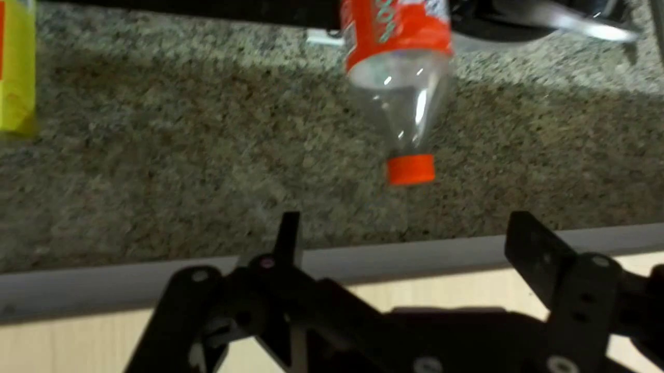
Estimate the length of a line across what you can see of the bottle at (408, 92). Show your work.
Actual span: about 6.1 cm
Opposite edges: (353, 92), (446, 92)
Span in pixels = 446 - 353 = 93 px
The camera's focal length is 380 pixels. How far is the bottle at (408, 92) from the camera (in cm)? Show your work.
Depth = focal length * actual span / span in pixels = 380 * 6.1 / 93 = 24.9 cm
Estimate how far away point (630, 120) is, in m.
0.772
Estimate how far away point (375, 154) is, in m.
0.583
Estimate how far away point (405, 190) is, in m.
0.594
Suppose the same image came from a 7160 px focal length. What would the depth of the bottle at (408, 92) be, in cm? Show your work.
Depth = focal length * actual span / span in pixels = 7160 * 6.1 / 93 = 469.6 cm
